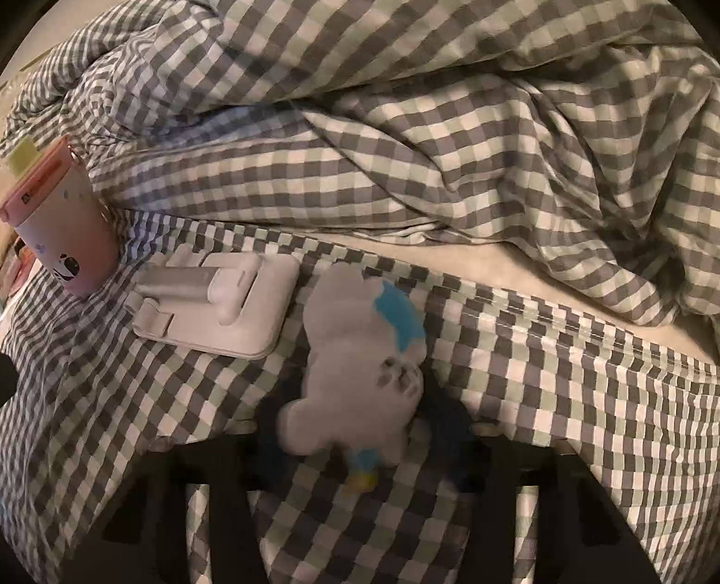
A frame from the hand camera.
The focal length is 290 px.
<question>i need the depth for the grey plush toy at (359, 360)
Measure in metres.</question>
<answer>About 0.086m.</answer>
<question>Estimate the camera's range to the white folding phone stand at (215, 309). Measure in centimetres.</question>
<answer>About 12.8cm.</answer>
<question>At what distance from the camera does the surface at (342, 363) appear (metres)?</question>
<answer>About 0.086m.</answer>
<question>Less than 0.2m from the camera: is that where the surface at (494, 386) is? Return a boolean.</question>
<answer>True</answer>
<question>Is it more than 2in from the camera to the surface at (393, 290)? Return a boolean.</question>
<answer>True</answer>
